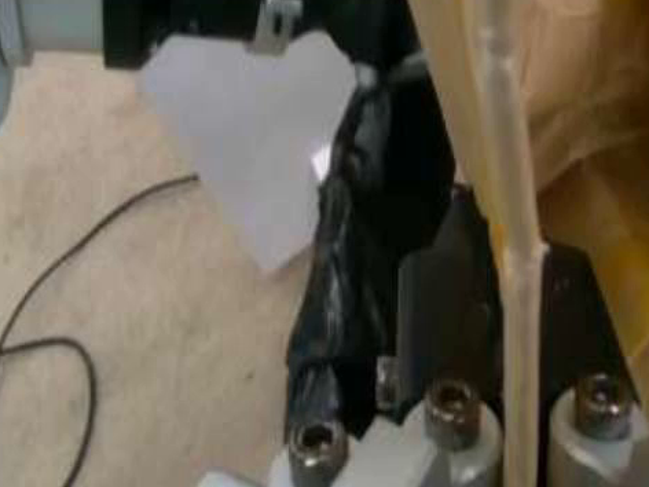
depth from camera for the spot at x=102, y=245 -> 97 cm
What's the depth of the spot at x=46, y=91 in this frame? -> 124 cm
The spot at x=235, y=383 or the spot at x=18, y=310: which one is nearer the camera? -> the spot at x=235, y=383
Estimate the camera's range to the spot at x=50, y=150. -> 114 cm
